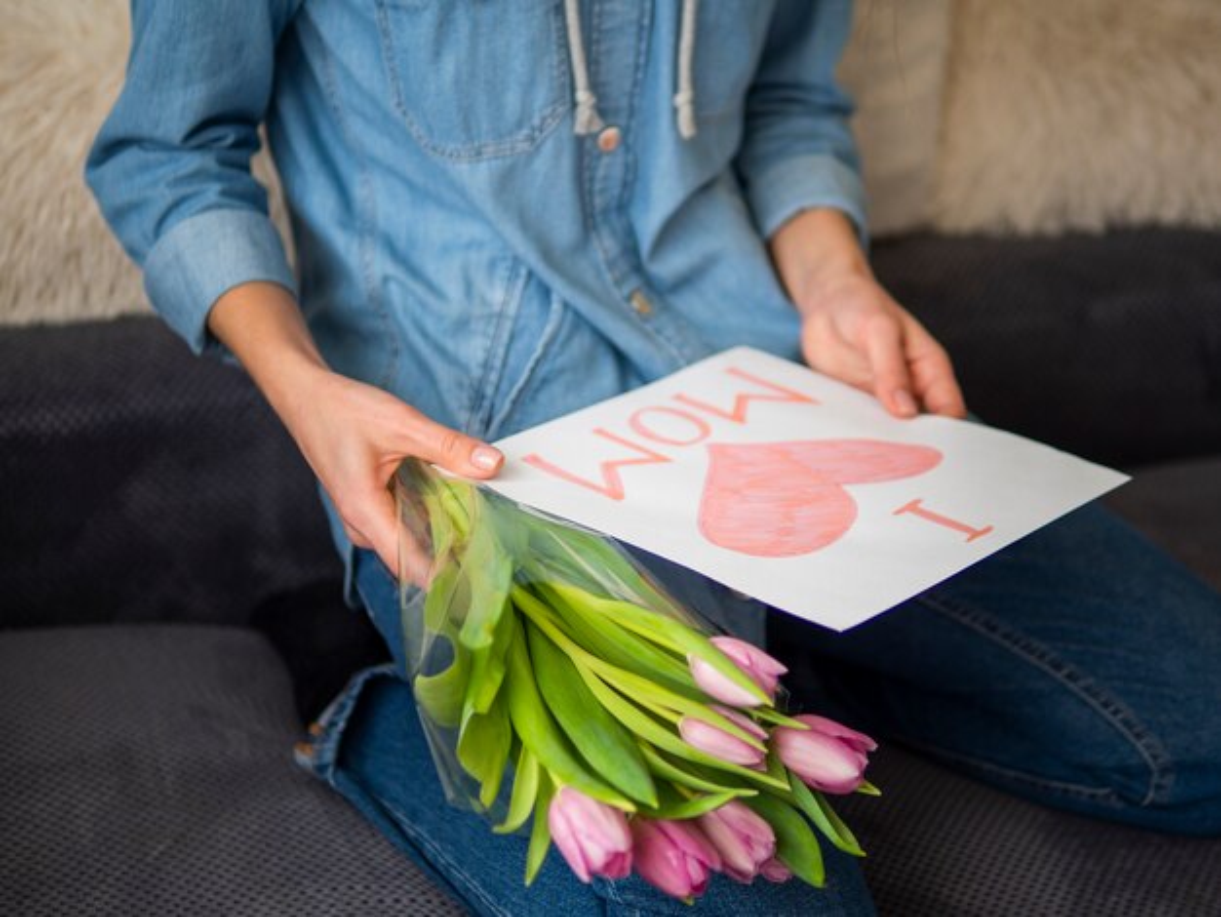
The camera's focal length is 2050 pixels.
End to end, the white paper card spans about 13in.
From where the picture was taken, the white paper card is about 43in away.
